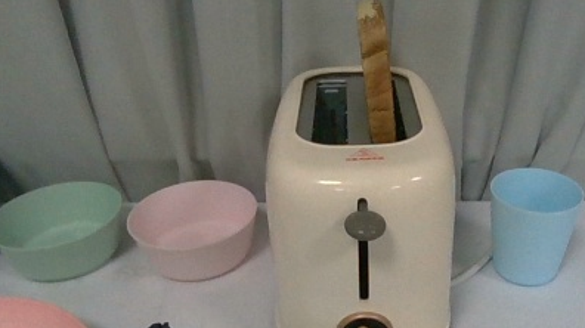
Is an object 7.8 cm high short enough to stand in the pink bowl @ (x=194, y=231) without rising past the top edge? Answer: no
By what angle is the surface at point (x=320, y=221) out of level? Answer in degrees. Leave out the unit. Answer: 82
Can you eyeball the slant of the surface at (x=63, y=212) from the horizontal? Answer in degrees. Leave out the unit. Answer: 64
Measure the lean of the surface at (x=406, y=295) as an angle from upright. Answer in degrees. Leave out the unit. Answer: 4
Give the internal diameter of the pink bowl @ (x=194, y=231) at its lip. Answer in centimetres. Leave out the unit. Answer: 10.8
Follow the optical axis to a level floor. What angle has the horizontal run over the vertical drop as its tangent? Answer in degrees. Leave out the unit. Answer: 62
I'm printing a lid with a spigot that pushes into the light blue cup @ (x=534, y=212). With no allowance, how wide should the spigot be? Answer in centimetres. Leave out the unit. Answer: 6.7
